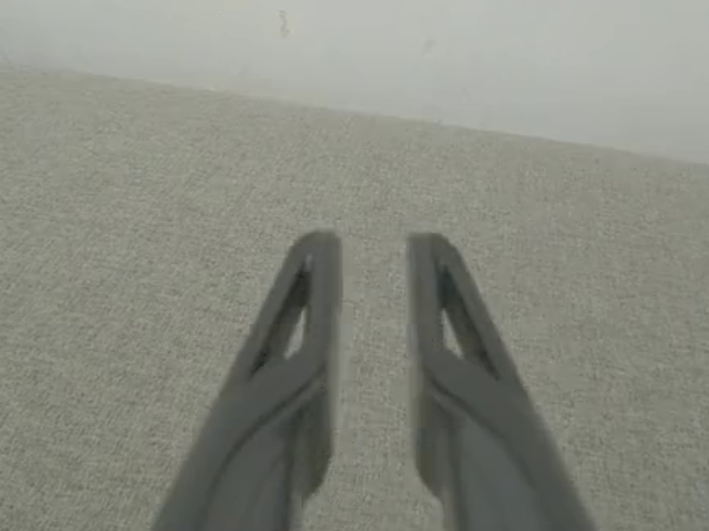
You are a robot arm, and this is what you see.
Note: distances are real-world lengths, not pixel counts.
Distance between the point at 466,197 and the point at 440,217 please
around 1 in
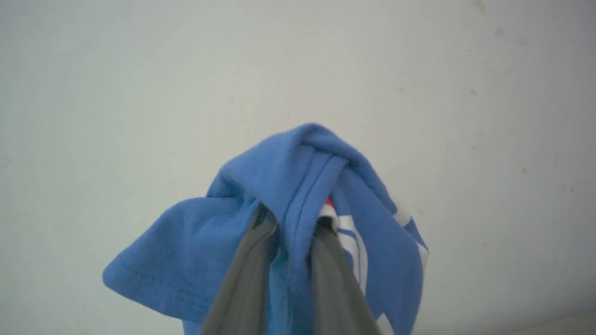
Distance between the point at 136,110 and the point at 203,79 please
around 6 in
